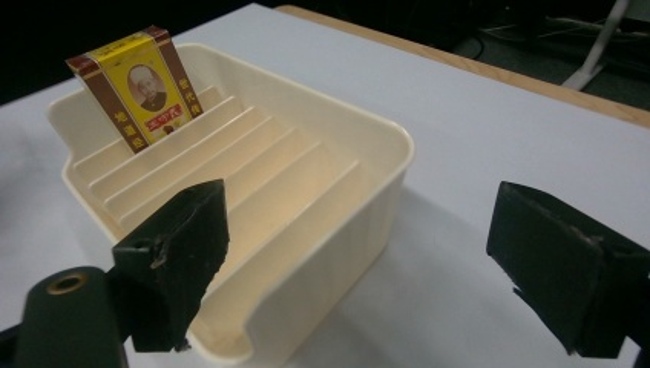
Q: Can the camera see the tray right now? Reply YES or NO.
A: YES.
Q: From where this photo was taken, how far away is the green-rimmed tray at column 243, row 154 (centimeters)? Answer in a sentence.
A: There isn't a green-rimmed tray in this view.
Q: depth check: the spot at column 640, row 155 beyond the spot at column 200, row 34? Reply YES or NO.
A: NO.
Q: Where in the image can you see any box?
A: column 140, row 85
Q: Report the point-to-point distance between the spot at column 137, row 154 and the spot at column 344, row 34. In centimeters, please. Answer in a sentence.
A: The Euclidean distance from the spot at column 137, row 154 to the spot at column 344, row 34 measures 35.0 centimetres.
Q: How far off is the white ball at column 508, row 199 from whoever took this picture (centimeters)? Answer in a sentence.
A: I don't see a white ball.
